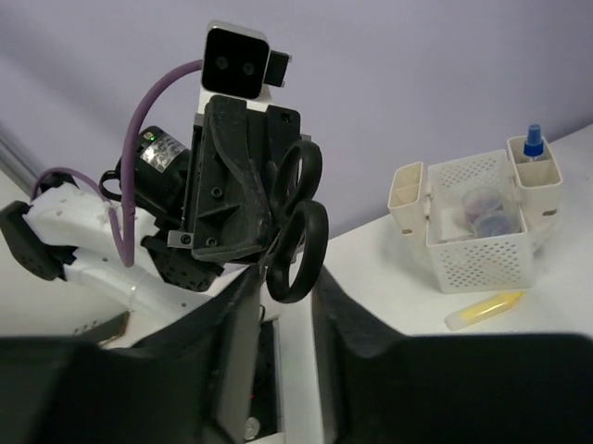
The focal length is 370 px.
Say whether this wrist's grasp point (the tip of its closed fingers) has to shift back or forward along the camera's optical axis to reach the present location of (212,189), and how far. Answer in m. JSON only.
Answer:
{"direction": "forward", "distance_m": 0.065}

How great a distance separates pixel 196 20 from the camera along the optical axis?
54.5 centimetres

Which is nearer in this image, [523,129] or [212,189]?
[212,189]

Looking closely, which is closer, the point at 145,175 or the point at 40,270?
the point at 145,175

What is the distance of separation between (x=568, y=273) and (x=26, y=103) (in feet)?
2.775

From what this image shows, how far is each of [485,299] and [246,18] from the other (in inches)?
21.12

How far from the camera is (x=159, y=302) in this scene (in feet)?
1.552

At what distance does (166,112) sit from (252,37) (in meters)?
0.427

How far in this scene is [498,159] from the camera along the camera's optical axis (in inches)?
22.90

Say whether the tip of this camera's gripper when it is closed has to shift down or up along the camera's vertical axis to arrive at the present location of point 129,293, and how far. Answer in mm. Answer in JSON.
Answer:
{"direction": "down", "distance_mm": 69}

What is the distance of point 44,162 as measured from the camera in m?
0.644

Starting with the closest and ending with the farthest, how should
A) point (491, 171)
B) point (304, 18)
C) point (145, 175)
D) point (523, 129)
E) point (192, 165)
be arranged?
point (192, 165) → point (145, 175) → point (304, 18) → point (491, 171) → point (523, 129)

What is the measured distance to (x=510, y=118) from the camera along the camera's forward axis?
2.213 ft

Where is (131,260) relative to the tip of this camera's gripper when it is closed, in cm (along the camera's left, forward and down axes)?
(16.9, 23.2, 1.8)

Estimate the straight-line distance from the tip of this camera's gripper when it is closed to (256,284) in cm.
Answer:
2.0

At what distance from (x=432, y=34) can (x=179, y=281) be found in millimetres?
543

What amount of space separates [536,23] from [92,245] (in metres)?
0.734

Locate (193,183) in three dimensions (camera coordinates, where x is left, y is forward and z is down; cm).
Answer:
(6.7, 23.5, -2.6)

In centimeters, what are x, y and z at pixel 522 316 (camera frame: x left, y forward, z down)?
(-28.4, 46.0, 11.7)

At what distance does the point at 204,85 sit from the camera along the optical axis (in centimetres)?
24.7

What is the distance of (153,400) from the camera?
5.0cm

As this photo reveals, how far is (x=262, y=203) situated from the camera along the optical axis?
16.0cm

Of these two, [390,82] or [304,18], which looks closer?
[304,18]

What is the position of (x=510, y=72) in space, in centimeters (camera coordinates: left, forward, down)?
(-36.9, 62.9, -26.5)

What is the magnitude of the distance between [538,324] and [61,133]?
30.42 inches

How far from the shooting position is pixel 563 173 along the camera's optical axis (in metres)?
0.616

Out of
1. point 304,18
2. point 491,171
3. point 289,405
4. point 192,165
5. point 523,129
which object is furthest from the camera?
point 523,129
